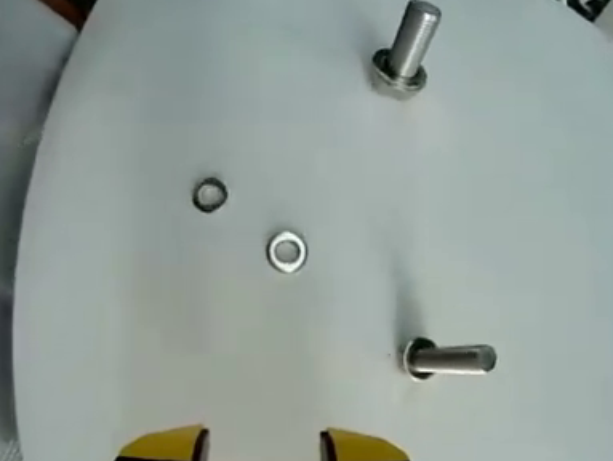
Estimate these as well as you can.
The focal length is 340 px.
What's the camera depth reading for the spot at [274, 312] (inches)? Format: JSON
=> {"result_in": 5.7}
Give me the depth of the large steel bolt at [408, 44]. Give it in inches. Format: JSON
=> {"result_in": 6.5}
How far is the spot at [266, 5] from where the picture was taken (inches)? Format: JSON
=> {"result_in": 9.0}
Which is the more distant of the small bolt at [455, 360] and the spot at [364, 4]? Format: JSON
=> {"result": "spot at [364, 4]"}
What is the depth value of the spot at [228, 8] (inches)? Format: JSON
=> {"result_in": 8.8}
I'd like the distance from the camera to the spot at [223, 215]. Give it in inches. Format: JSON
=> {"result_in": 6.3}
Depth estimate for the spot at [212, 365], please. Give it in inches. Format: JSON
=> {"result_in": 5.3}
